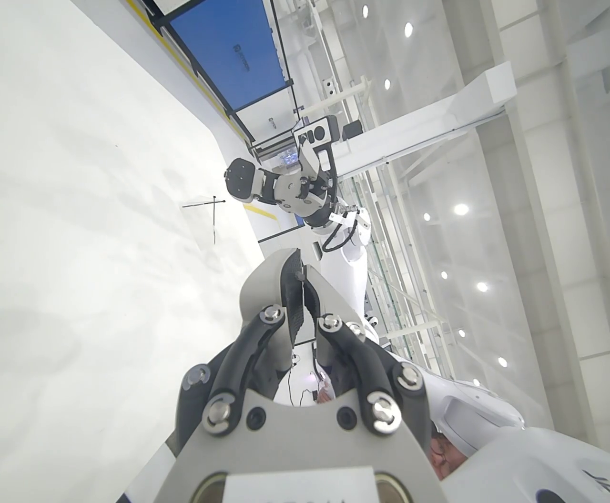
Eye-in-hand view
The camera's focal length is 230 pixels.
Input: Could you estimate how far the spot at pixel (353, 154) is from the camera, in centimeters?
Output: The depth is 289 cm.
Input: Which object lies further away from the lens, the spot at pixel (267, 37) or the spot at pixel (527, 353)?
Output: That would be the spot at pixel (527, 353).
Input: Where along the depth axis is the spot at pixel (460, 265), counting from the camera, in centimeters?
Output: Depth: 342 cm.
Input: What's the camera's distance to the spot at pixel (188, 288), in centimeters?
Output: Close to 33 cm.
Input: Farther one, the spot at pixel (269, 161) or the spot at pixel (112, 28)?
Output: My answer is the spot at pixel (269, 161).
Input: how far apart the spot at pixel (460, 265) and the spot at pixel (527, 353)
(in centimeters)
Output: It's about 142 cm.
